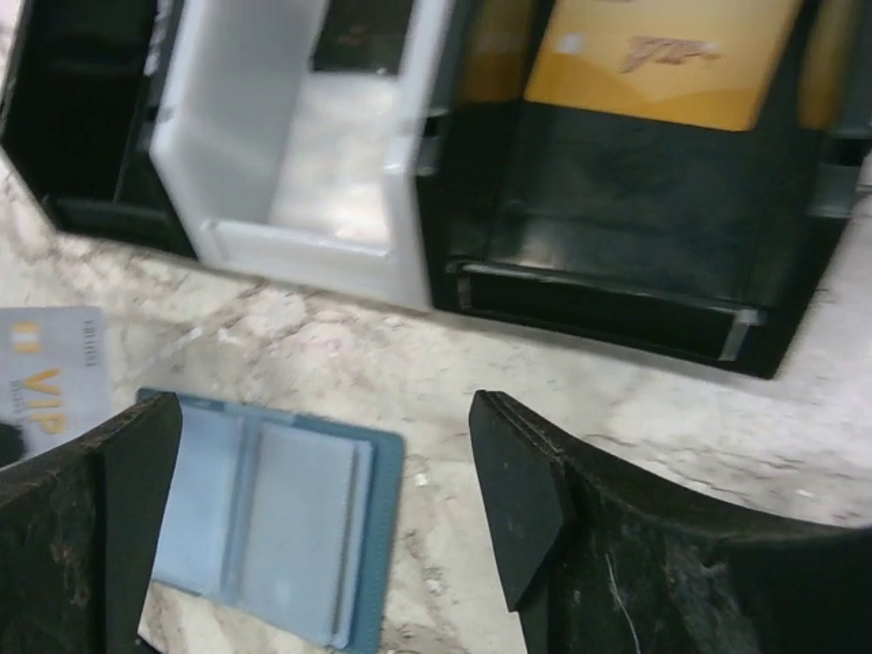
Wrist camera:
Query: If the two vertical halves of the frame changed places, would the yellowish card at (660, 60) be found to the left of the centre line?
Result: yes
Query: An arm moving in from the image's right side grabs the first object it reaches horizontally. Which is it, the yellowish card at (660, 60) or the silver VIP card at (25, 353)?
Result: the yellowish card
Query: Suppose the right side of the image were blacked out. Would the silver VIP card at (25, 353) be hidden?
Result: no
